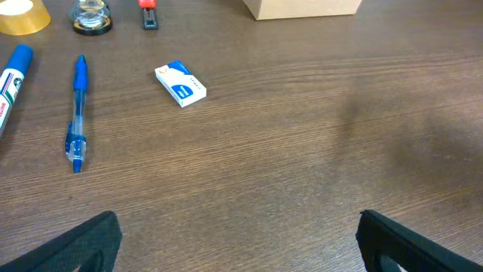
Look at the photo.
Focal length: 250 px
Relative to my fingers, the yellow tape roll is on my left.
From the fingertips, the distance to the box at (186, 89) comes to 18.5cm.
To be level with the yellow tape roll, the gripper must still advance 23.7cm.
